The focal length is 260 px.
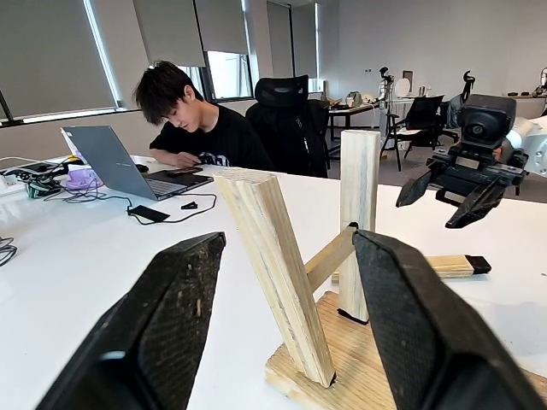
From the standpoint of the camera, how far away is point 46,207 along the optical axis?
0.850m

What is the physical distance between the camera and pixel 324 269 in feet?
0.770

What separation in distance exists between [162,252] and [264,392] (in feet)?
0.865

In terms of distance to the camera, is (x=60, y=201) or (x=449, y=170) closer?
(x=449, y=170)

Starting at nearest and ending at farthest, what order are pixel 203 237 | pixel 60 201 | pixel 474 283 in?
pixel 203 237 < pixel 474 283 < pixel 60 201

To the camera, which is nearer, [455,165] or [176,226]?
[455,165]

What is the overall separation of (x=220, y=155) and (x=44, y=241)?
617 mm

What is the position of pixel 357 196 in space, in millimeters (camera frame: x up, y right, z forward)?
(25, 79, 265)

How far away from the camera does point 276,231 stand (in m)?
0.159

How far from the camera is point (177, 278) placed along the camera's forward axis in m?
0.065

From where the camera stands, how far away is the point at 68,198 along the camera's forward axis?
0.903 m

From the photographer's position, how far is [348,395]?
243 mm

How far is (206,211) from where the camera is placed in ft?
2.295

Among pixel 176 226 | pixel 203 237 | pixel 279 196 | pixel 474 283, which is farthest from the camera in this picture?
pixel 176 226

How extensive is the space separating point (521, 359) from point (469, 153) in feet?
0.745

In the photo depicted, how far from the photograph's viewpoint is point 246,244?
0.182 meters

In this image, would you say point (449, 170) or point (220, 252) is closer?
point (220, 252)

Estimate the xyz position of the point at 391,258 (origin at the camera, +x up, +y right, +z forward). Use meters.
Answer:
(-0.010, 0.030, 0.070)

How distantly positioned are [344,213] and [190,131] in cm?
89.9

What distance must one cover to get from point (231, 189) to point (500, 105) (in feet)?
0.928

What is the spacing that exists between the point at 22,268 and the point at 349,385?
0.643m

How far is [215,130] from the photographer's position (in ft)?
3.359

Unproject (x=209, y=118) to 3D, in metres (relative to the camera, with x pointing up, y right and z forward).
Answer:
(0.402, -0.276, 1.005)
